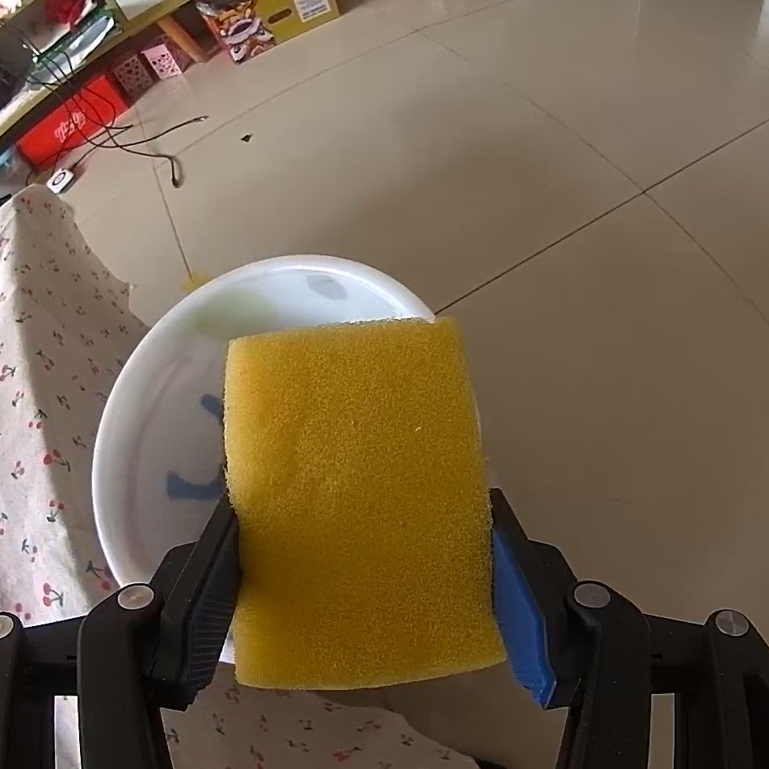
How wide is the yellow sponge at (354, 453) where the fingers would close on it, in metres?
About 0.055 m.
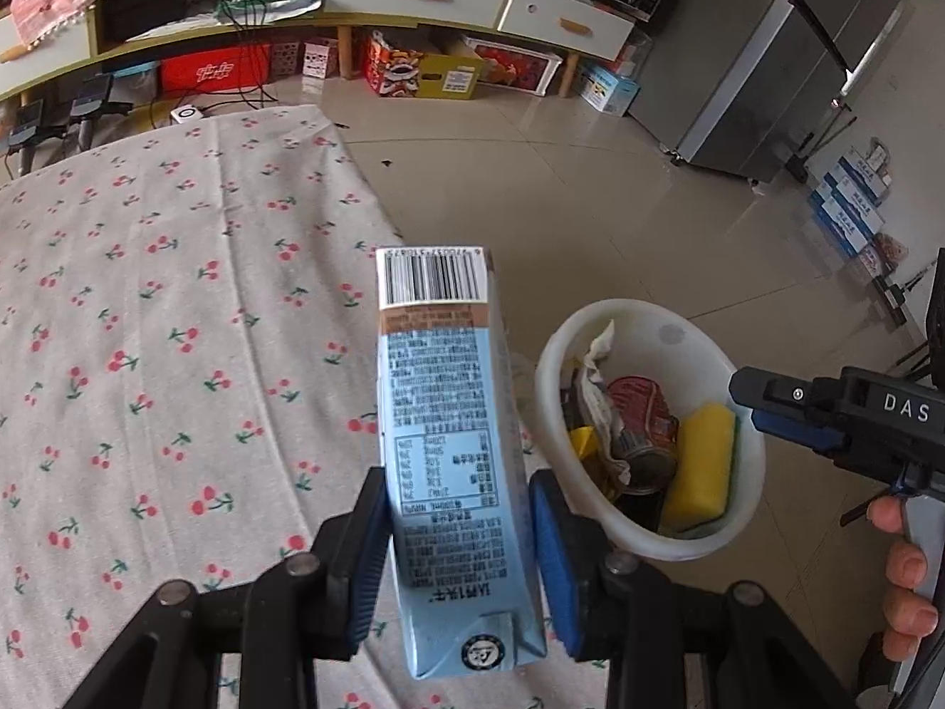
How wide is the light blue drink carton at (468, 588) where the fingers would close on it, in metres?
About 0.035 m.
